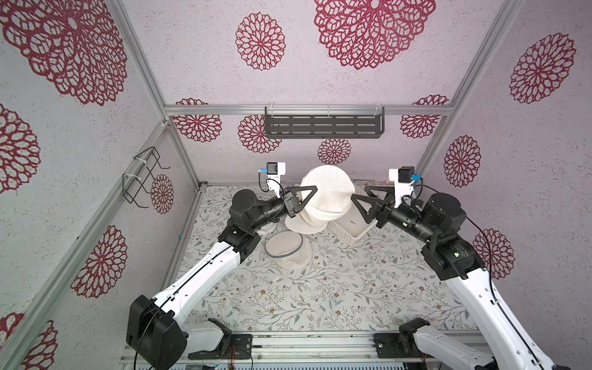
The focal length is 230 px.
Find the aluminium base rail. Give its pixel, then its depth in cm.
(339, 348), 76.4 cm
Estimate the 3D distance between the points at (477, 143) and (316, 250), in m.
0.74
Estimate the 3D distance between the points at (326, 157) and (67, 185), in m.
0.97
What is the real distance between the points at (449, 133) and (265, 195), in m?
0.89
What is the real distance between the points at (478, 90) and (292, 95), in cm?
70.0
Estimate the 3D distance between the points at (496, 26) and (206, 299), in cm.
134.7
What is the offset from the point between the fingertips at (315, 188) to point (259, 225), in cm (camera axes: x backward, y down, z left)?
4.0, 9.8, 14.8
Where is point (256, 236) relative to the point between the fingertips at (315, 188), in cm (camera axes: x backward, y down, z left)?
6.4, 12.2, 15.0
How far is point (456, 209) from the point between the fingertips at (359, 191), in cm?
22.2
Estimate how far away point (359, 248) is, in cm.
99.5
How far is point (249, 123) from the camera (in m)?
1.02
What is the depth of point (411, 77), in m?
0.88
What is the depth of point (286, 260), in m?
0.90
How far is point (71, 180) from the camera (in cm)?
57.4
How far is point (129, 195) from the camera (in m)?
0.73
